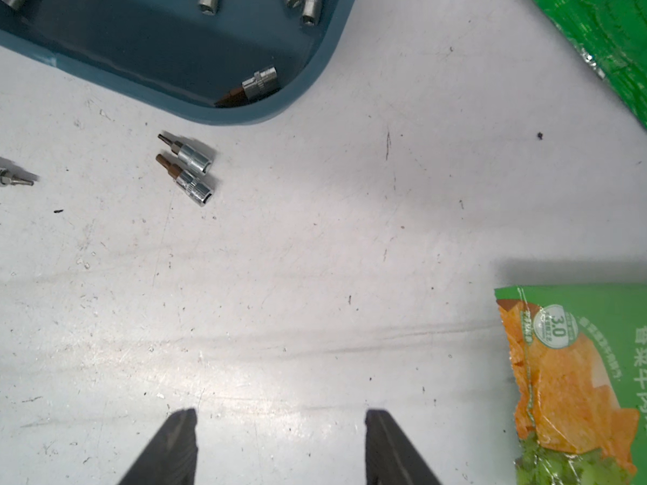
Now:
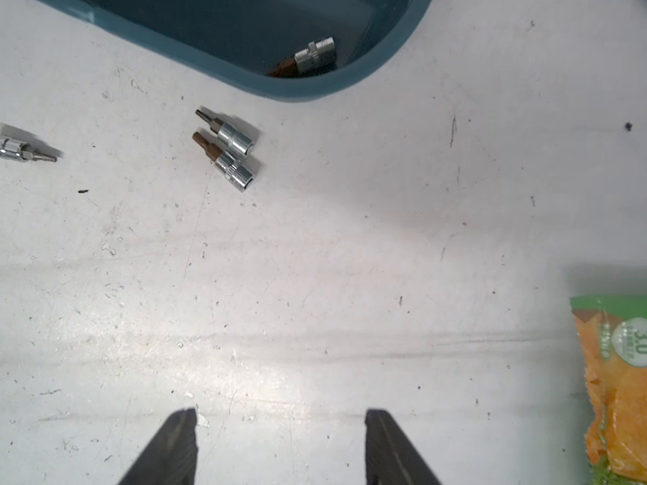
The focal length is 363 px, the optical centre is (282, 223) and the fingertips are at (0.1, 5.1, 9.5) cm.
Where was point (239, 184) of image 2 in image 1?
[198, 199]
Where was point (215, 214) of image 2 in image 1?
[179, 228]
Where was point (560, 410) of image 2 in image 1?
[499, 393]
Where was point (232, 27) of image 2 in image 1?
[188, 61]
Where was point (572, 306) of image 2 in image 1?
[496, 296]
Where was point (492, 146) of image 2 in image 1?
[423, 157]
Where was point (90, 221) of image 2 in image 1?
[65, 238]
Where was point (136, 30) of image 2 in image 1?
[94, 72]
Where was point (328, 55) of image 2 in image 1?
[272, 83]
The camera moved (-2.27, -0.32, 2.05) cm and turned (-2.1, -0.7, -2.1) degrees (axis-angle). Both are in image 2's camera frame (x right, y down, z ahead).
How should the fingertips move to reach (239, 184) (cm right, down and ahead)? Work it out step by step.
Match in image 1: (198, 199)
Lens distortion: small
With the camera's turn undone = (198, 199) rotated by (2.1, 0.7, 2.1) degrees = (204, 183)
Shift in x = 204 - 239 = -35 px
Pixels from centre = 204 - 282 = -78 px
Depth = (focal length * move right - pixels from centre * move ahead) / shift = (363 * (-2.27) - (-78) * 2.05) / (-35) = (-824.01 - (-159.9)) / (-35) = -664.11 / (-35) = 19.0 cm
Right of the camera = (x - centre x) * depth / focal length = (239 - 282) * 19.0 / 363 = -2.3 cm
Down from the camera = (y - centre y) * depth / focal length = (184 - 223) * 19.0 / 363 = -2.0 cm
From the fingertips = (right, down, depth) - fingertips = (-2.3, -2.0, 19.0) - (0.1, 5.1, 9.5) = (-2.4, -7.1, 9.5) cm
Between the fingers? no
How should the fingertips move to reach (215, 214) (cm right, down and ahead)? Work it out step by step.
Match in image 1: (179, 228)
Lens distortion: small
With the camera's turn undone = (179, 228) rotated by (2.1, 0.7, 2.1) degrees = (184, 211)
Shift in x = 184 - 215 = -31 px
Pixels from centre = 184 - 282 = -98 px
Depth = (focal length * move right - pixels from centre * move ahead) / shift = (363 * (-2.27) - (-98) * 2.05) / (-31) = (-824.01 - (-200.9)) / (-31) = -623.11 / (-31) = 20.1 cm
Right of the camera = (x - centre x) * depth / focal length = (215 - 282) * 20.1 / 363 = -3.7 cm
Down from the camera = (y - centre y) * depth / focal length = (214 - 223) * 20.1 / 363 = -0.5 cm
From the fingertips = (right, down, depth) - fingertips = (-3.7, -0.5, 20.1) - (0.1, 5.1, 9.5) = (-3.8, -5.6, 10.6) cm
Between the fingers? no
